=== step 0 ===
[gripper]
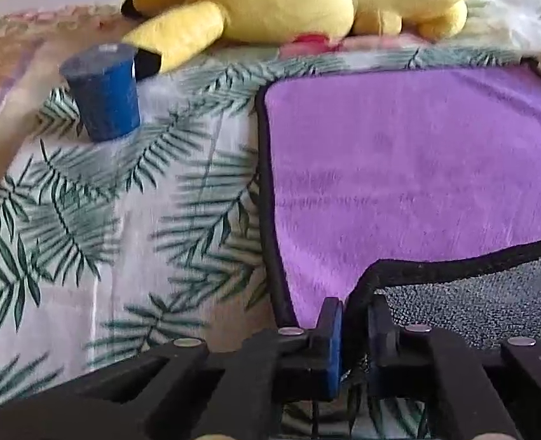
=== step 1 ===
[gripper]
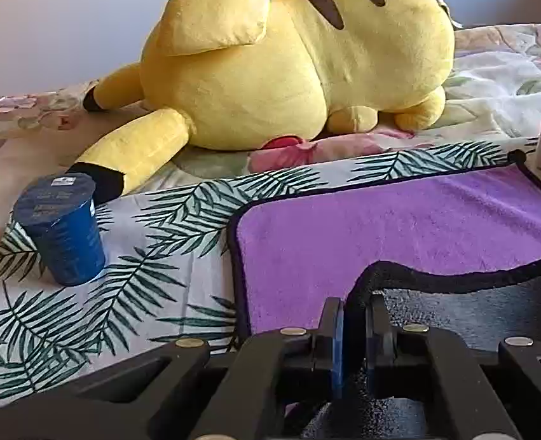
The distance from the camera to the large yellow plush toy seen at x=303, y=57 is 50.5 centimetres.
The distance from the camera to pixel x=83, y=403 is 7.3 centimetres.
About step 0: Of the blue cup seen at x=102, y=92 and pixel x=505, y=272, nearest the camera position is pixel x=505, y=272.
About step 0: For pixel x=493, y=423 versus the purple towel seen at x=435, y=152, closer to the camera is pixel x=493, y=423.
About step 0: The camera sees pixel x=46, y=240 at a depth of 29.4 centimetres.
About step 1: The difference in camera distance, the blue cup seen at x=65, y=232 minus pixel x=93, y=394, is 24.2 centimetres.
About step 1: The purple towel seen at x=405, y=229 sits 35.7 centimetres from the camera.
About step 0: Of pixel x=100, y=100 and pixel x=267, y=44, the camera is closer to pixel x=100, y=100.
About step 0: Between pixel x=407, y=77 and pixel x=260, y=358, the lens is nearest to pixel x=260, y=358.
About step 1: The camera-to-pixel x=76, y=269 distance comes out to 34.1 centimetres.
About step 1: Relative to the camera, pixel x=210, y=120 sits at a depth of 49.5 centimetres.
